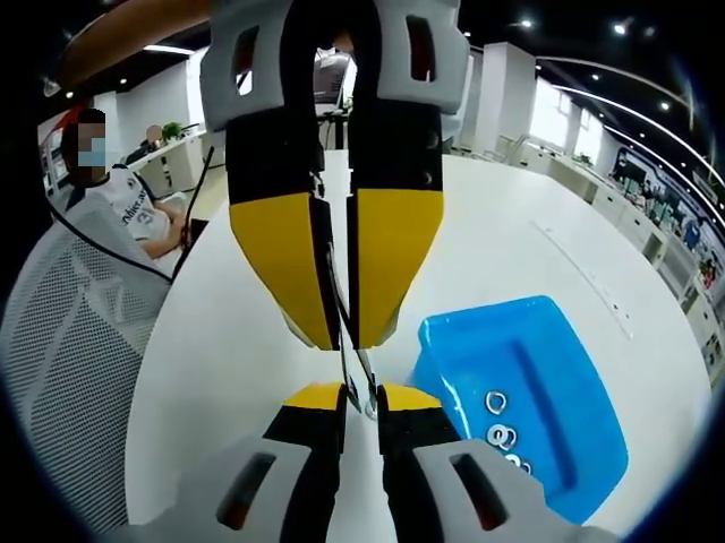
If you stretched a string from point x=530, y=284 straight to point x=364, y=282, how long would it be?
27.1 cm

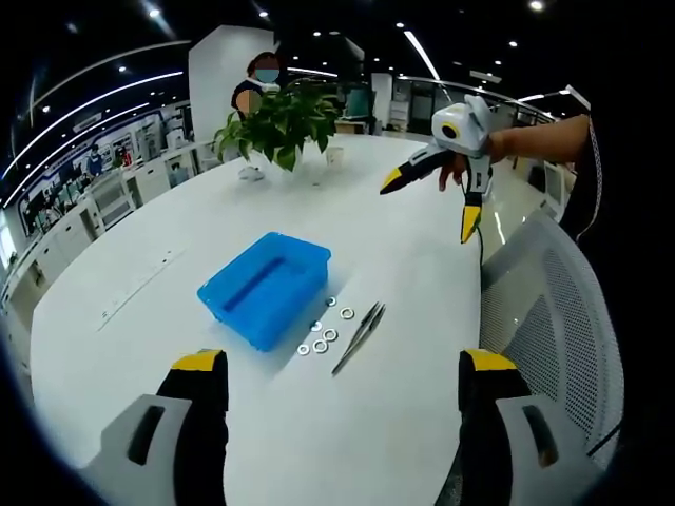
If you stretched a string from point x=250, y=407 straight to point x=515, y=253, how long would it be?
44.9 cm

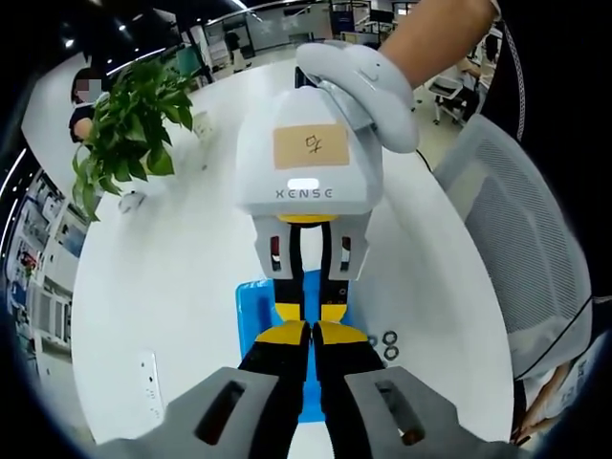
If you stretched a string from point x=409, y=126 straight to point x=216, y=236, how long would it be?
33.9 cm

